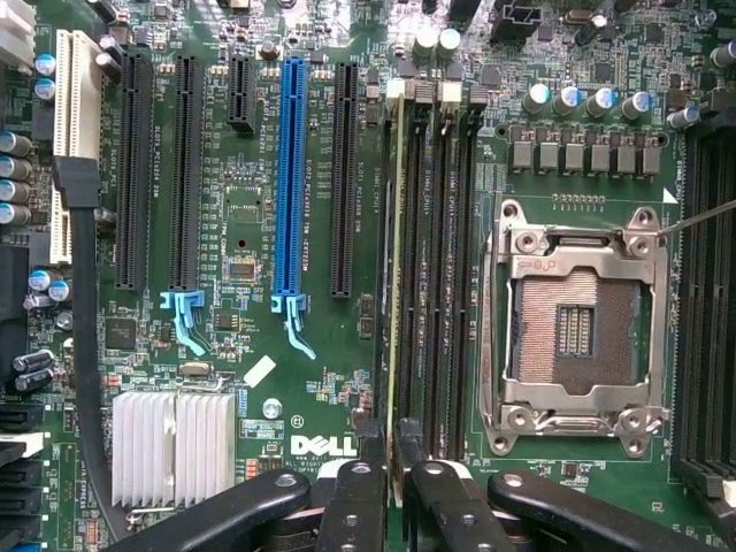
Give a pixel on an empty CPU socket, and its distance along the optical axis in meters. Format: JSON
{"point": [575, 327], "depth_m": 0.182}
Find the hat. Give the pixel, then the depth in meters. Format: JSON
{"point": null, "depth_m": null}
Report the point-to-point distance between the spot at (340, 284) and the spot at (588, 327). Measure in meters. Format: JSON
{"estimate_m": 0.102}
